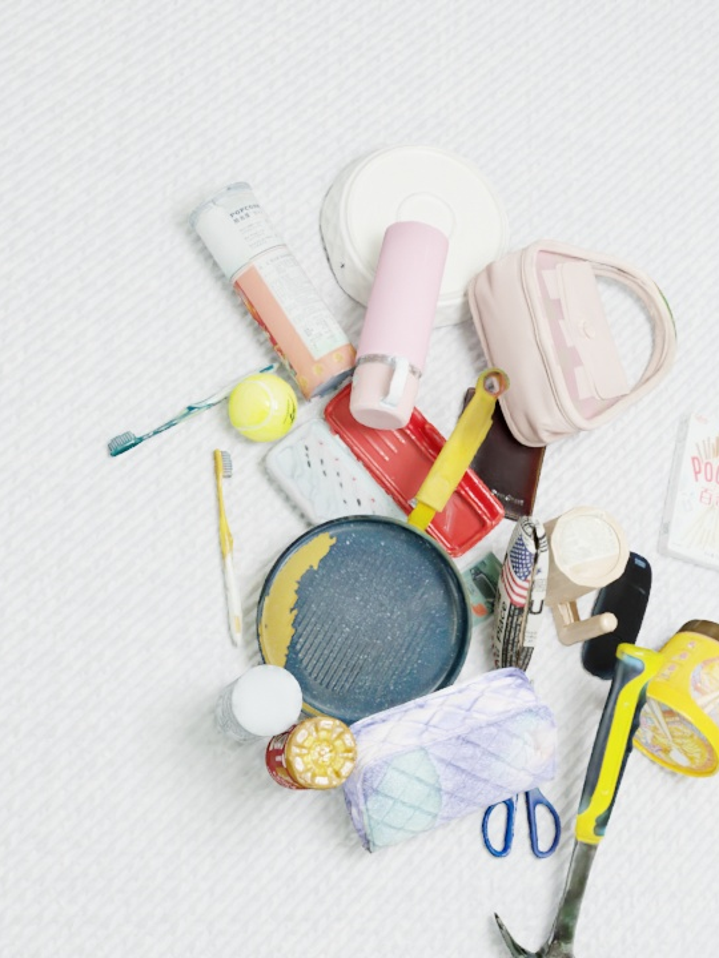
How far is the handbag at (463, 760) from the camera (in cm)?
109.5
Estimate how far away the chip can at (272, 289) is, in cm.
119.2
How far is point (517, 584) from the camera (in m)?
1.12
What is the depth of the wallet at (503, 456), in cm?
123.7
